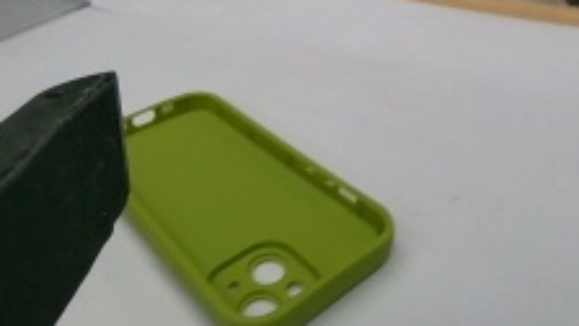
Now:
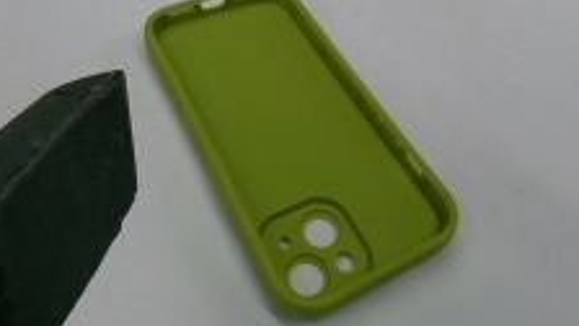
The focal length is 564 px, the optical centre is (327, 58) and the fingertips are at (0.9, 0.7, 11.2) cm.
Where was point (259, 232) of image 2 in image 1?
[208, 281]
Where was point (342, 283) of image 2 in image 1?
[292, 300]
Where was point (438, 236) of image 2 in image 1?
[377, 241]
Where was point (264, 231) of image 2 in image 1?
[214, 280]
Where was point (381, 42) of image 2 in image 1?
[304, 117]
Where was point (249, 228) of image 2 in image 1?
[198, 280]
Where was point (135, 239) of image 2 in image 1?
[87, 321]
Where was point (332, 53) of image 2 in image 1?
[259, 132]
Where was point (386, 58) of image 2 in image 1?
[311, 127]
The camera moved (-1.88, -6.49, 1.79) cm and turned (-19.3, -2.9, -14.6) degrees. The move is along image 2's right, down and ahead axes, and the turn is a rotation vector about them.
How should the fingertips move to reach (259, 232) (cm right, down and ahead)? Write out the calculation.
In image 1: (208, 281)
Lens distortion: small
With the camera's turn undone = (208, 281) rotated by (19.3, 2.9, 14.6) degrees = (218, 51)
Disparity in y = 51 - 232 = -181 px
Pixels from centre = 51 - 58 = -7 px
Depth = (focal length * move down - pixels from centre * move ahead) / disparity = (564 * (-6.49) - (-7) * 1.79) / (-181) = (-3660.36 - (-12.53)) / (-181) = -3647.83 / (-181) = 20.2 cm
Right of the camera = (x - centre x) * depth / focal length = (259 - 327) * 20.2 / 564 = -2.4 cm
Down from the camera = (y - centre y) * depth / focal length = (232 - 58) * 20.2 / 564 = 6.2 cm
From the fingertips = (right, down, depth) - fingertips = (-2.4, 6.2, 20.2) - (0.9, 0.7, 11.2) = (-3.3, 5.5, 9.0) cm
Between the fingers? no
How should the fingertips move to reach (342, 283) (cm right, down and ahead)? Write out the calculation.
In image 1: (292, 300)
Lens distortion: small
With the camera's turn undone = (292, 300) rotated by (19.3, 2.9, 14.6) degrees = (290, 87)
Disparity in y = 87 - 283 = -196 px
Pixels from centre = 87 - 58 = 29 px
Depth = (focal length * move down - pixels from centre * move ahead) / disparity = (564 * (-6.49) - 29 * 1.79) / (-196) = (-3660.36 - 51.91) / (-196) = -3712.27 / (-196) = 18.9 cm
Right of the camera = (x - centre x) * depth / focal length = (342 - 327) * 18.9 / 564 = 0.5 cm
Down from the camera = (y - centre y) * depth / focal length = (283 - 58) * 18.9 / 564 = 7.5 cm
From the fingertips = (right, down, depth) - fingertips = (0.5, 7.5, 18.9) - (0.9, 0.7, 11.2) = (-0.4, 6.8, 7.7) cm
Between the fingers? no
